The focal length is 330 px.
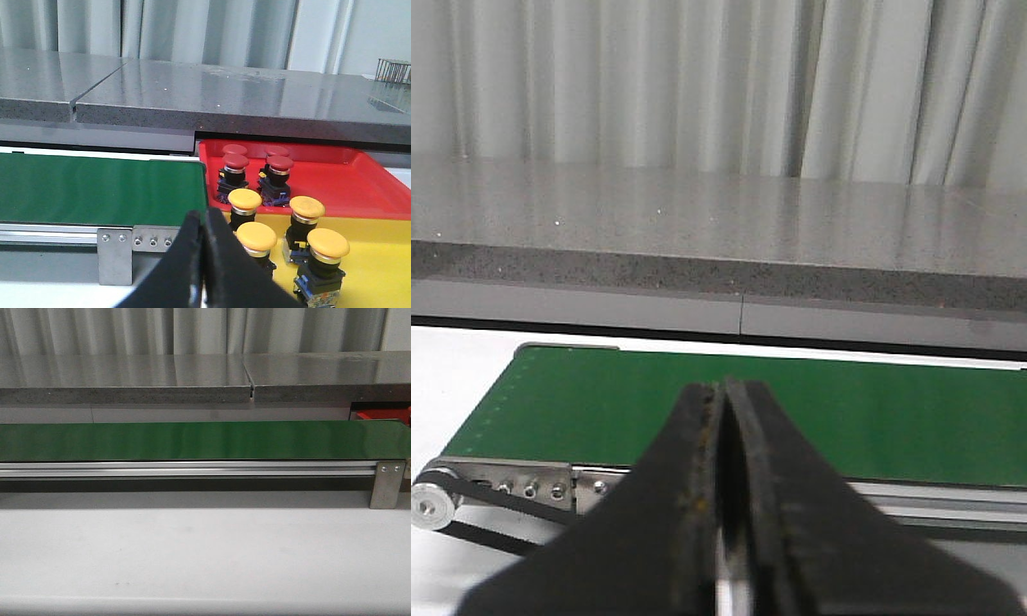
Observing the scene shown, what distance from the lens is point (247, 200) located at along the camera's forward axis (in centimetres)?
37.5

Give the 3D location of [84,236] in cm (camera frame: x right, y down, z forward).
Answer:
(-11.7, 7.9, 32.4)

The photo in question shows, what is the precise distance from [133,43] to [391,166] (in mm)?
875

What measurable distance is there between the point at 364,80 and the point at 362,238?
32.23 inches

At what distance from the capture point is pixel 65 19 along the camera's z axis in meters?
1.113

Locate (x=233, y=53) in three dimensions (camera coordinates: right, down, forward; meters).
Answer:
(0.105, -0.373, 1.226)

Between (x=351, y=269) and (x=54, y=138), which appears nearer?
(x=351, y=269)

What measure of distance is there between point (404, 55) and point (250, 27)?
0.569 metres

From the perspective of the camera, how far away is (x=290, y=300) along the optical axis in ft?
0.215

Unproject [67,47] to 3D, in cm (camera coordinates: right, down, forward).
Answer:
(-47.9, -36.9, 115.0)

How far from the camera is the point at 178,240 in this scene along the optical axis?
91 mm

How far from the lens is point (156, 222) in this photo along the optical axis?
0.333 meters

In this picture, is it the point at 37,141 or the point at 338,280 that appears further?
the point at 37,141

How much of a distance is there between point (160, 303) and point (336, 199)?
521 millimetres

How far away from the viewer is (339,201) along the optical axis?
1.747 ft

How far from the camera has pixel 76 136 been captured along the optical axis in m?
0.630

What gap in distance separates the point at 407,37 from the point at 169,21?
0.846 meters

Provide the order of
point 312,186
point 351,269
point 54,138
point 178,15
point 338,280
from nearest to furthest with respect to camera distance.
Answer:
point 338,280, point 351,269, point 312,186, point 54,138, point 178,15

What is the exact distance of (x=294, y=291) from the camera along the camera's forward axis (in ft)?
1.160

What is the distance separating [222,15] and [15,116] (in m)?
0.830

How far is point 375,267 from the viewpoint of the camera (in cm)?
40.0

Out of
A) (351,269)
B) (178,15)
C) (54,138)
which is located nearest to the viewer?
(351,269)

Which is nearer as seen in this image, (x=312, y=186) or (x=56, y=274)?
(x=56, y=274)
